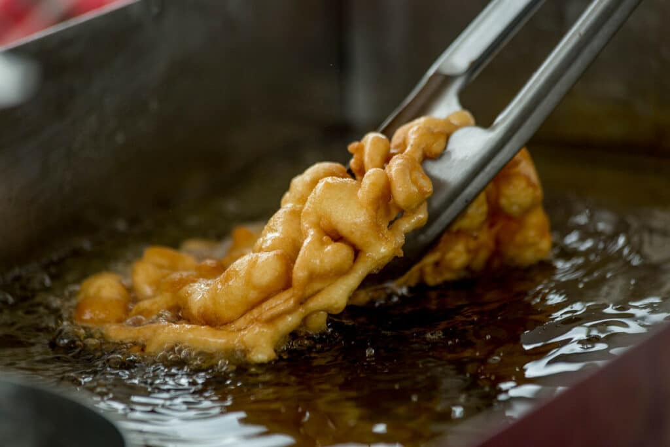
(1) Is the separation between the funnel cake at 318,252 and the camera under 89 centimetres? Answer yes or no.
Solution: yes
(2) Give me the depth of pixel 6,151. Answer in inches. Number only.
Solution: 22.7
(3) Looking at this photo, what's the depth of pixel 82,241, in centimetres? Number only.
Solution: 61.4
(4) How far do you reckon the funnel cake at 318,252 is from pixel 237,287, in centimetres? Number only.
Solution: 3.0
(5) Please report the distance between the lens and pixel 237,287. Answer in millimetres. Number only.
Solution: 468
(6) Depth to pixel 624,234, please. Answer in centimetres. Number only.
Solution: 56.5
